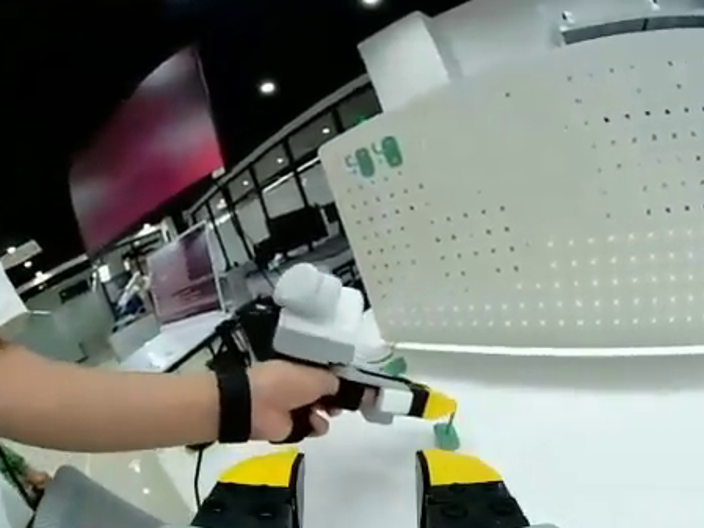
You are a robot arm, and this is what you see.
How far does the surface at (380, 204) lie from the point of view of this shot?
49.1 centimeters
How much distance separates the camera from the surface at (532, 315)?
38.4 centimeters
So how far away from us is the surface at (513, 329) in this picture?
40.9 centimeters
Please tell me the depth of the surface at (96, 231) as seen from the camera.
74.0 centimeters
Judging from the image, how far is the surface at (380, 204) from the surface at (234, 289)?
406.2 centimeters
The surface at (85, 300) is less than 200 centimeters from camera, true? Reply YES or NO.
NO
